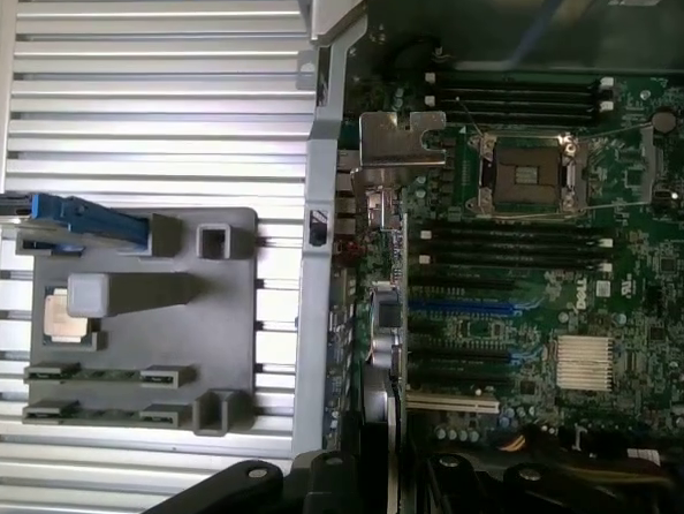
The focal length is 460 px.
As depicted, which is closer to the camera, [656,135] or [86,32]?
[656,135]

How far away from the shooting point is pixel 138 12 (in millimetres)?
447

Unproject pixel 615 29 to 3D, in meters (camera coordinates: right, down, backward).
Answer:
(0.196, -0.163, -0.318)

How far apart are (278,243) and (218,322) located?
0.090 meters

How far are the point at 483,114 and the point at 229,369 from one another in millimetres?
319

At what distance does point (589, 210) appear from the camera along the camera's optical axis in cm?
38.0

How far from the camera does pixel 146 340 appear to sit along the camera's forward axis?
16.57 inches

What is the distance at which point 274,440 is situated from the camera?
411 millimetres

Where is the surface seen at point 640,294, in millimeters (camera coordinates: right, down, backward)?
(251, 32, -374)

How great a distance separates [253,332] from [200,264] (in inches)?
3.14

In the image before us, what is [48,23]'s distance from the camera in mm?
457

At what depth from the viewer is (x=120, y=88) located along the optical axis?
444mm

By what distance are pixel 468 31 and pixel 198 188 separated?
0.270 metres

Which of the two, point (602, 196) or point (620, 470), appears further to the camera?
point (602, 196)

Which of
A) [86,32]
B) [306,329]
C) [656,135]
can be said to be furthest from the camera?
[86,32]

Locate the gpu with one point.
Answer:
(381,355)

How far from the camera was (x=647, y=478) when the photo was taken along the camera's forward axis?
0.298 metres

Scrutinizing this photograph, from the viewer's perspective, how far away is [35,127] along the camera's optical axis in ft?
1.482

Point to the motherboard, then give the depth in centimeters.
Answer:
[534,297], 38.1 centimeters
